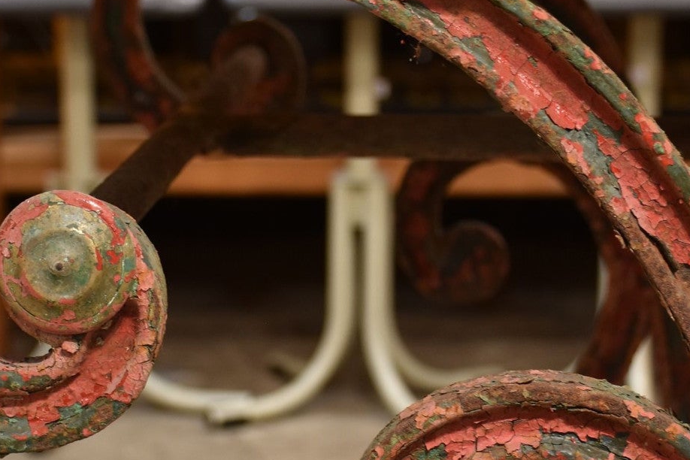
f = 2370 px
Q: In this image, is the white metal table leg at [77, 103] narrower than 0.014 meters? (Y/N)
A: N
